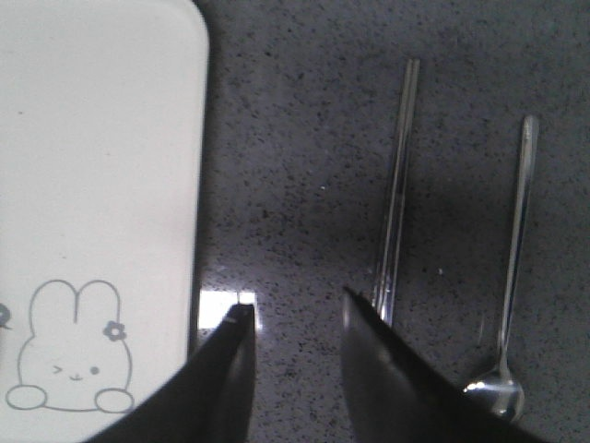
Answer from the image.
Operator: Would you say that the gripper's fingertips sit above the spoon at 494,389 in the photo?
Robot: yes
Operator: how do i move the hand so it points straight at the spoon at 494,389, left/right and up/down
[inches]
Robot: right: 4.3 inches / down: 4.4 inches
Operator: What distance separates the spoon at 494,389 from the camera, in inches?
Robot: about 10.0 inches
